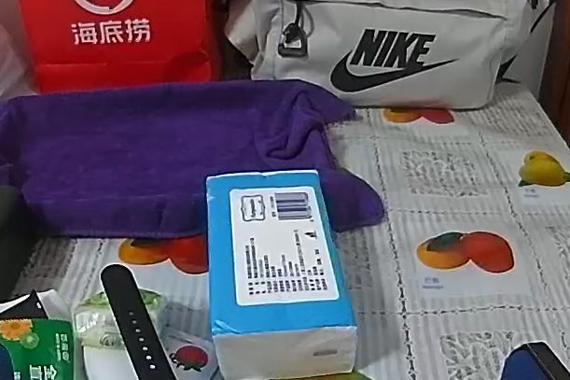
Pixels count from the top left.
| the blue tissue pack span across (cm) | 8.6 |
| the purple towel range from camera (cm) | 56.7 |
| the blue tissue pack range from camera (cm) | 35.0 |
